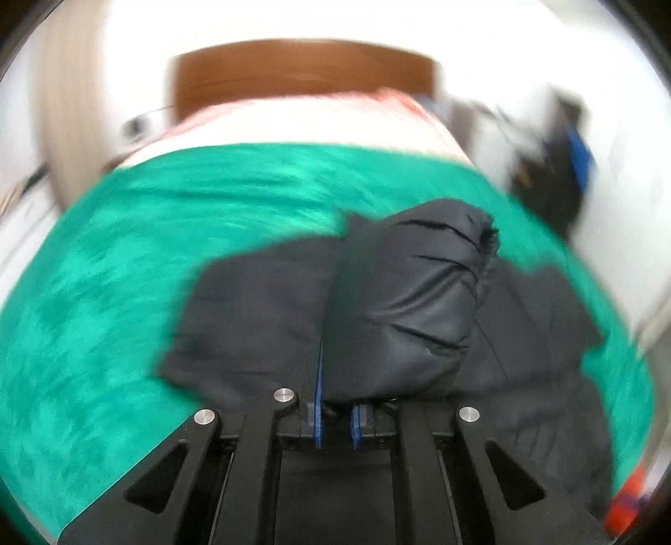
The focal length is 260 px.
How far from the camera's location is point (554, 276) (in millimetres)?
320

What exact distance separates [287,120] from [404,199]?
0.868 metres

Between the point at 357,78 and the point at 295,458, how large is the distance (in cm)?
176.0

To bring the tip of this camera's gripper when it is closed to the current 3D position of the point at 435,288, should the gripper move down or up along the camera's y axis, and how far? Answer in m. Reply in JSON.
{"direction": "up", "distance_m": 0.031}

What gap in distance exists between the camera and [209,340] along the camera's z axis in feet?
0.751

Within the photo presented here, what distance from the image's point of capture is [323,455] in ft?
0.559

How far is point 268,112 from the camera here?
1.119m

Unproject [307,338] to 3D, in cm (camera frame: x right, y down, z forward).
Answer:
(-2.6, 5.8, 24.4)

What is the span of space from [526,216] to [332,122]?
3.254 ft

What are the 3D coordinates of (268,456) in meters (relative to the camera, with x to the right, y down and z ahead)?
(-0.016, 0.045, 0.052)

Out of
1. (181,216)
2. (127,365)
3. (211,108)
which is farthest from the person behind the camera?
(211,108)

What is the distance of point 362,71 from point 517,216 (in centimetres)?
130.3

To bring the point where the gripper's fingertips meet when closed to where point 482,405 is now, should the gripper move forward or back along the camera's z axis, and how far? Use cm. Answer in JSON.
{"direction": "forward", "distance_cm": 6.3}

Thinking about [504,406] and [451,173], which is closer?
[504,406]

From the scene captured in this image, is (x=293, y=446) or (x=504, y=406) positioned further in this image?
(x=504, y=406)

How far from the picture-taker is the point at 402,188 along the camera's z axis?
0.634 m

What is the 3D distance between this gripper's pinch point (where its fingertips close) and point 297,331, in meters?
0.125

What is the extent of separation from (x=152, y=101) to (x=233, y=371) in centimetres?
197.9

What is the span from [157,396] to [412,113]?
172.6 cm

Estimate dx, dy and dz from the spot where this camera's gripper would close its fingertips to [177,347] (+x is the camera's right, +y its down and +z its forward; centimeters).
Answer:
(-16.0, 3.6, 9.0)

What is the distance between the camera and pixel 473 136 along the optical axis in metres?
1.273

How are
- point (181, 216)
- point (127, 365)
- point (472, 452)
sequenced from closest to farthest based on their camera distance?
point (472, 452), point (127, 365), point (181, 216)

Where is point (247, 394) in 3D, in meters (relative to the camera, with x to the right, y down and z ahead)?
(-0.074, 0.100, 0.196)

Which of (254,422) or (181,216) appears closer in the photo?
(254,422)

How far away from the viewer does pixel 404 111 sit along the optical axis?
1299mm

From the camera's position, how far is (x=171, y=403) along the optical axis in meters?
0.215

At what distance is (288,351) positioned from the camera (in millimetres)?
232
